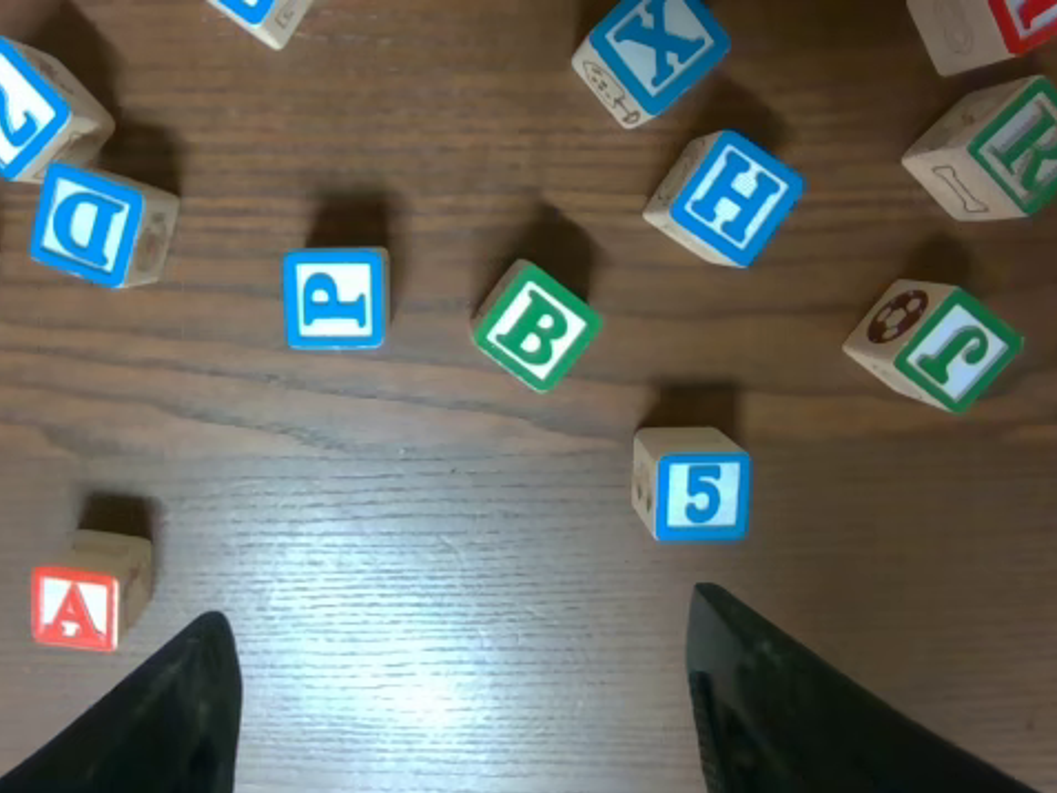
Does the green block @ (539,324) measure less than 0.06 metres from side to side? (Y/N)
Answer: Y
